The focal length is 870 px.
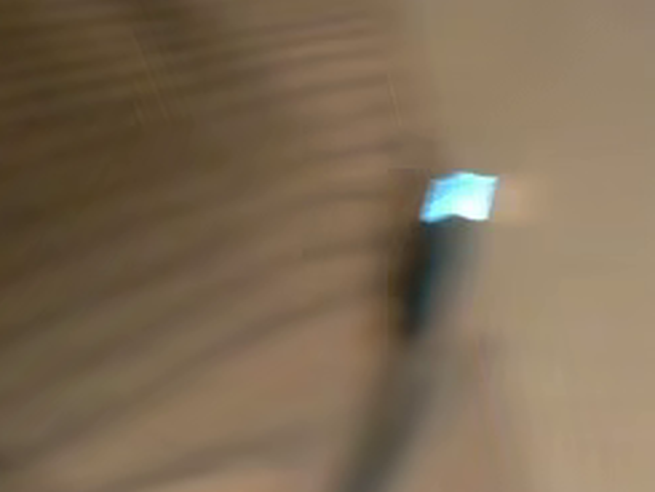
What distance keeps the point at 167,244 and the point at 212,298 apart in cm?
1.5

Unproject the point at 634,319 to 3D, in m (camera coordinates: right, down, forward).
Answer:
(0.075, 0.018, 0.216)

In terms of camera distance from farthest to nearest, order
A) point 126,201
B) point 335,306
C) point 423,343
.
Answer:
point 423,343 → point 335,306 → point 126,201

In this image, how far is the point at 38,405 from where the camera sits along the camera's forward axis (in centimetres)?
14.1

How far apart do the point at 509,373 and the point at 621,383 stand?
0.031 meters

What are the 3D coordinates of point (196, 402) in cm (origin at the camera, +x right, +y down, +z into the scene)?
(-2.5, 3.0, 16.6)

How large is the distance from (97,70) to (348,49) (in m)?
0.076

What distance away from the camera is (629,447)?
0.226 metres

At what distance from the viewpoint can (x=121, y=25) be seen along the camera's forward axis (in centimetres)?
16.3

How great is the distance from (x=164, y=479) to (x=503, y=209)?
11.5cm

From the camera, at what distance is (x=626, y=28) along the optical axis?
0.197 metres

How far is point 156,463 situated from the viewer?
6.18 inches

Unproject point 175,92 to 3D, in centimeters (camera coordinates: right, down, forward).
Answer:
(-3.0, -3.0, 17.1)

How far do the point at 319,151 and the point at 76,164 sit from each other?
6.7 cm

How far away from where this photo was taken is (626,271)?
0.213 metres

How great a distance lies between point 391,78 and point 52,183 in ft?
0.350

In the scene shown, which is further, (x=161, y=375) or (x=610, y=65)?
(x=610, y=65)

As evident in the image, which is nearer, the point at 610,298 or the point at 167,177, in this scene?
the point at 167,177

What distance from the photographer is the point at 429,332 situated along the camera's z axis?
0.227 metres

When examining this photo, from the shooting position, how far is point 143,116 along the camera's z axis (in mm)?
165

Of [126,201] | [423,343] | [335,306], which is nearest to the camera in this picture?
[126,201]

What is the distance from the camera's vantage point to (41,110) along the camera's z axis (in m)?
0.148
